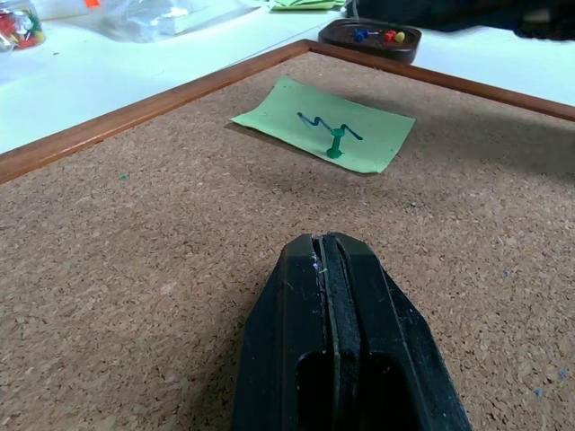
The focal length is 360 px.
Identify whichever of pixel (x=48, y=373) and pixel (x=346, y=311) lies farther from the camera.
Options: pixel (x=346, y=311) | pixel (x=48, y=373)
pixel (x=48, y=373)

Estimate depth: pixel (x=427, y=348).
Options: 2.9 cm | 6.2 cm
6.2 cm

is pixel (x=271, y=307) further away than 3 cm from cam
Options: Yes | No
Yes

Estimate the true distance between pixel (x=345, y=212) and pixel (x=271, y=307).
Options: 4.1 cm | 14.3 cm | 7.6 cm
7.6 cm

Does the gap between the lens and pixel (x=345, y=212) exceed 6 cm?
Options: Yes | No
Yes

Camera-to-pixel (x=268, y=347) range?
Options: 2.9 cm | 6.1 cm
6.1 cm

What is the distance between the camera and pixel (x=421, y=134)?
Options: 19.0 cm | 31.0 cm | 11.7 cm
19.0 cm

Report the point-to-point distance between pixel (x=48, y=373) and pixel (x=421, y=134).
Options: 18.8 cm | 11.6 cm
18.8 cm

